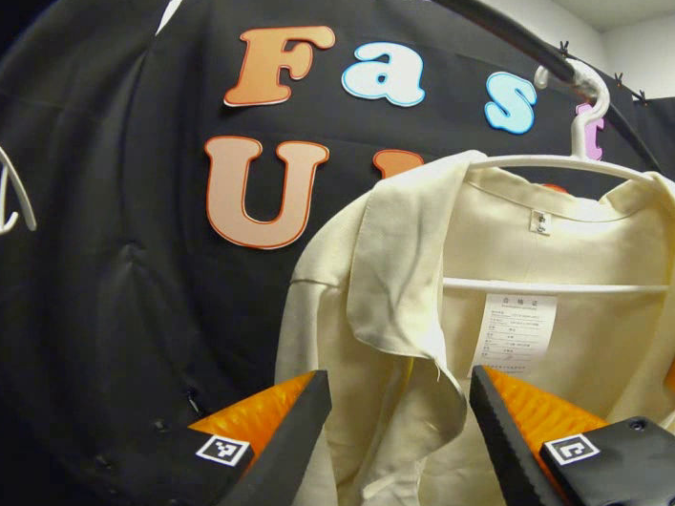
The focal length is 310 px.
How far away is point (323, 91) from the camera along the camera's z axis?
2.500 ft

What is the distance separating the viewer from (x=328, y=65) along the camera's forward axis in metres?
0.749

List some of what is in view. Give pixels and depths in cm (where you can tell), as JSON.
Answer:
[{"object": "cream shirt", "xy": [554, 319], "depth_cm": 17.8}, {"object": "white hanger", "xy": [587, 122]}]

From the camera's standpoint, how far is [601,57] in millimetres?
780

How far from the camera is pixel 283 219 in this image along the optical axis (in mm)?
831

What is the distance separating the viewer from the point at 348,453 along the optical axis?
0.228 meters

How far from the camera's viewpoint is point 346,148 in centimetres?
79.2

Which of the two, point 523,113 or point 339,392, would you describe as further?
point 523,113

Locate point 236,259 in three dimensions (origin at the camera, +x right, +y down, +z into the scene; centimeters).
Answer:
(-30.1, 2.4, 86.9)

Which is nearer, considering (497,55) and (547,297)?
(547,297)

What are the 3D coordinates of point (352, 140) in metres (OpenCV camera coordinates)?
(0.032, -0.350, 0.791)

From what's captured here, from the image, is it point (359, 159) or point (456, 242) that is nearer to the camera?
point (456, 242)

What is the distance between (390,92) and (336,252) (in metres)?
0.791

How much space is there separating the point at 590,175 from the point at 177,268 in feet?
4.997

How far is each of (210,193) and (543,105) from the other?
45.60 inches

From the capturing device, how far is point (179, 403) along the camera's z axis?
875 millimetres

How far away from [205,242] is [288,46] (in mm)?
716

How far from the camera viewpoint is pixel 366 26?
72.3cm
